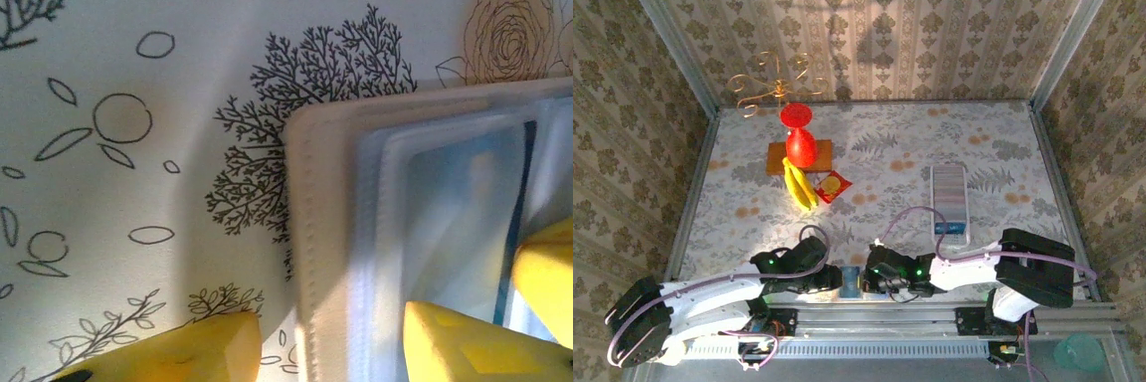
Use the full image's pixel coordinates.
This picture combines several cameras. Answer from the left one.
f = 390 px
[request] Determine the lateral and vertical displacement of the end effector required to align it with the card holder at pixel 328,171 in the end effector's frame.
[reply] 0.000 metres left, then 0.036 metres up
[request] Compute the distance along the gripper's forward axis from the finger tips to the card holder at pixel 328,171.
[reply] 0.009 metres
